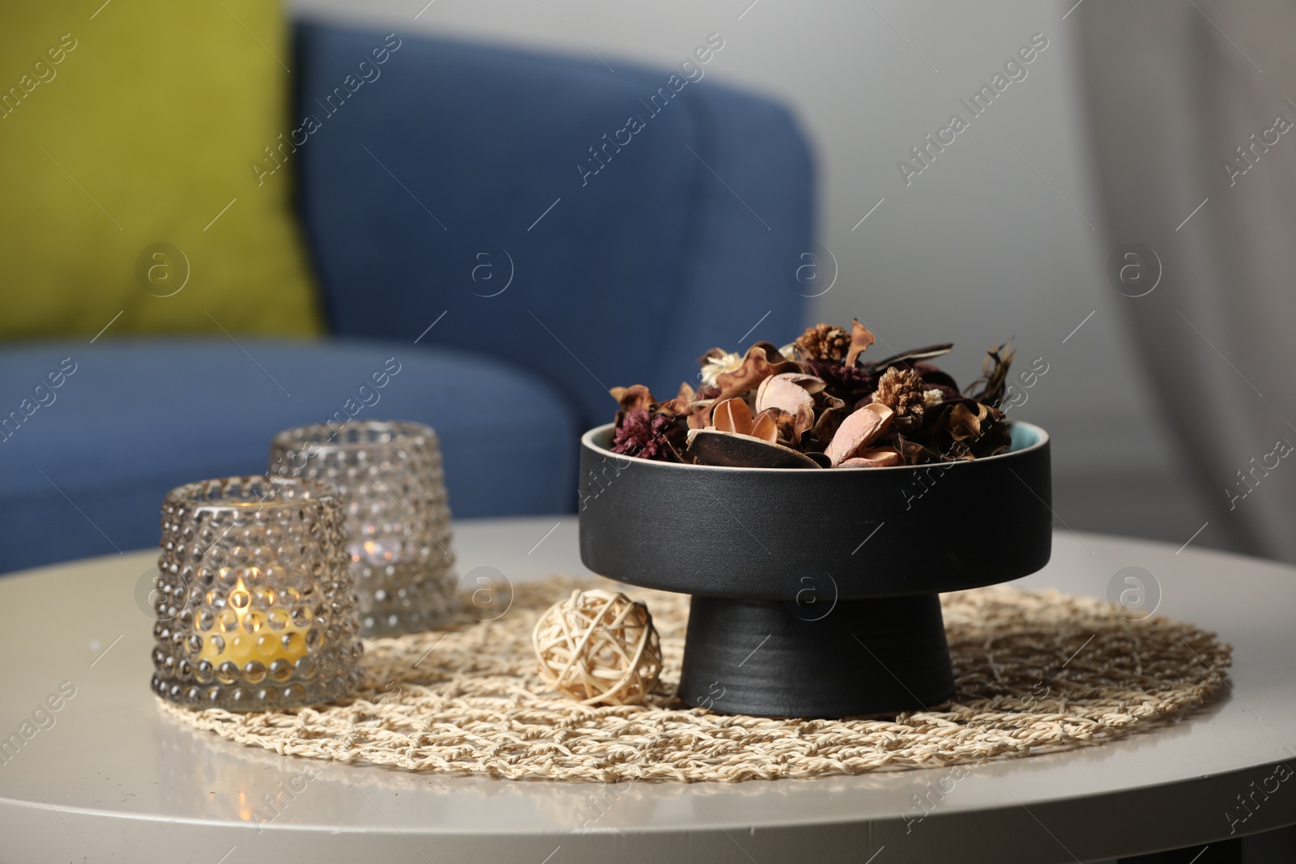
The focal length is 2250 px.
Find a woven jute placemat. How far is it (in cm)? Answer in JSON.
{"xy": [673, 740], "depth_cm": 76.1}
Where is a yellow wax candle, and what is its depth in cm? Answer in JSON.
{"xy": [256, 635], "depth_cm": 81.9}
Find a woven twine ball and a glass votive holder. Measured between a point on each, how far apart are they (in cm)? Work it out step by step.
Woven twine ball: pixel (599, 648), depth ≈ 81.2 cm
Glass votive holder: pixel (254, 596), depth ≈ 81.9 cm
Difference in the image plane ≈ 12.7 cm
Depth difference = 81.9 - 81.2 = 0.7 cm
Distance = √(difference in the image plane² + depth difference²) = √(12.7² + 0.7²) = 12.7 cm
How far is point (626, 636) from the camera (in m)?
0.817
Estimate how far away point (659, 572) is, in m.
0.784
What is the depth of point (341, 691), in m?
0.829
